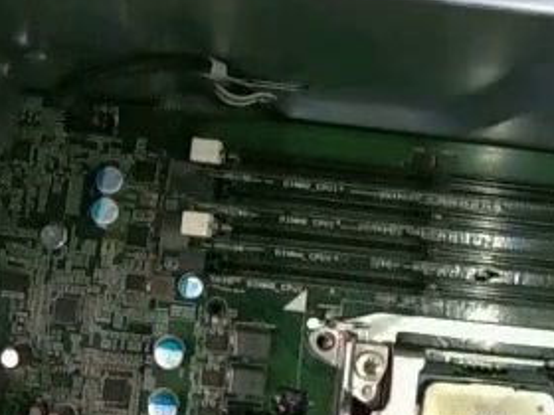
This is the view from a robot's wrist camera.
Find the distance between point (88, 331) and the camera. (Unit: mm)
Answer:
227 mm or so.
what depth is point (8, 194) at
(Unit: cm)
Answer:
22.6 cm.
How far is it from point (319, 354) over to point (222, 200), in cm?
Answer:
Somewhere around 5.3 cm.
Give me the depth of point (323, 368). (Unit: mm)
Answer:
About 235 mm.
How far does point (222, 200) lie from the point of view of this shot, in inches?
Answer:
About 9.0 in.
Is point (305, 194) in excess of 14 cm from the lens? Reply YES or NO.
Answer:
YES
